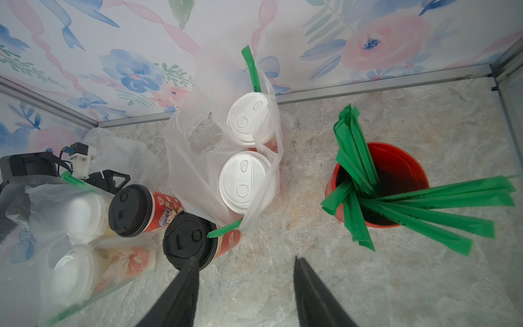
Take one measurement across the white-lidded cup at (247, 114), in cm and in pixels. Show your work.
Real size ≈ 8.3 cm
Edges: (244, 94), (254, 147)
Size in the image = sqrt((254 - 244)^2 + (147 - 94)^2) = 54 px
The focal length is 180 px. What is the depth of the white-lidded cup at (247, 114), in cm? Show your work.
Depth = focal length * real size / size in the image = 180 * 8.3 / 54 = 27.7 cm
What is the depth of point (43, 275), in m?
0.332
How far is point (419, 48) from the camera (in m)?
0.358
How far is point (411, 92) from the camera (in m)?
0.387
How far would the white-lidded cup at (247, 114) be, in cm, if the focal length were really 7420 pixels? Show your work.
Depth = focal length * real size / size in the image = 7420 * 8.3 / 54 = 1140.5 cm
